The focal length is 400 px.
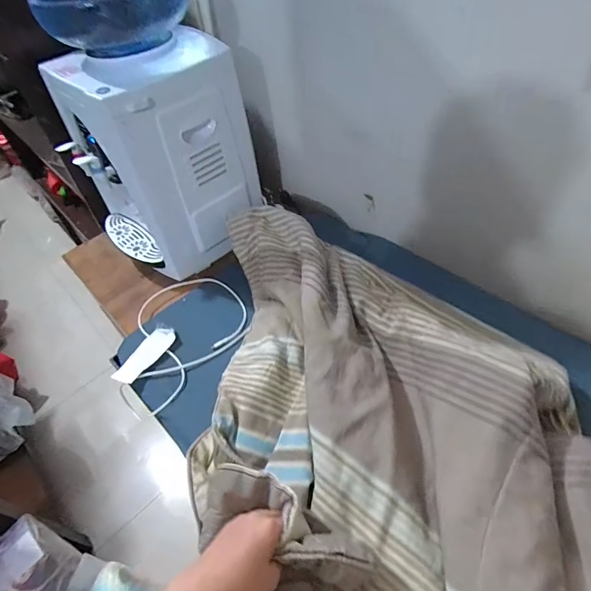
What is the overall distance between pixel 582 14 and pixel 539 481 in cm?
54.6

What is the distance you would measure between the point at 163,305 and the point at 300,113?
0.527m

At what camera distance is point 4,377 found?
1.430m

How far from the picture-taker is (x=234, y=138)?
83.0cm

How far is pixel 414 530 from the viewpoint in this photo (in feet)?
1.609

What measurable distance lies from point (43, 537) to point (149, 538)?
548 mm

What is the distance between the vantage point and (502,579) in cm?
42.9

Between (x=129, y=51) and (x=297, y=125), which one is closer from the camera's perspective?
(x=129, y=51)

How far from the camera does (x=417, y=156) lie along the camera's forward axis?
2.349ft

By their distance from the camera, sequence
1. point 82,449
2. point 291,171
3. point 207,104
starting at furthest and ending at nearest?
point 82,449 > point 291,171 > point 207,104

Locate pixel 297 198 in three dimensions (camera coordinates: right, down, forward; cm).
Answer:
(0.6, -26.5, 109.3)

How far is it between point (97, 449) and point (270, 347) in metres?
1.286

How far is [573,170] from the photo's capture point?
1.793ft

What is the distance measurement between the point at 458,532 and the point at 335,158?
2.385ft

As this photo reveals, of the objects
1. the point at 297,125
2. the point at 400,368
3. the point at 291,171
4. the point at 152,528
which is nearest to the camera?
the point at 400,368

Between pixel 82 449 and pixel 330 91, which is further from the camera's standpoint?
pixel 82 449

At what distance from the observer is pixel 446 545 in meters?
0.481

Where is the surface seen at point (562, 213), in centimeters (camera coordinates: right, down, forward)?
(40.0, -12.3, 59.5)

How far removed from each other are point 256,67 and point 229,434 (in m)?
0.797

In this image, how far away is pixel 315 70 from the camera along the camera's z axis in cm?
79.8

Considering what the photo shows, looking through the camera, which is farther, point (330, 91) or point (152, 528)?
point (152, 528)

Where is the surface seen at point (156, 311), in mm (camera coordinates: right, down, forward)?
(-311, 36, 887)

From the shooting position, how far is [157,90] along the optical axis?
673mm
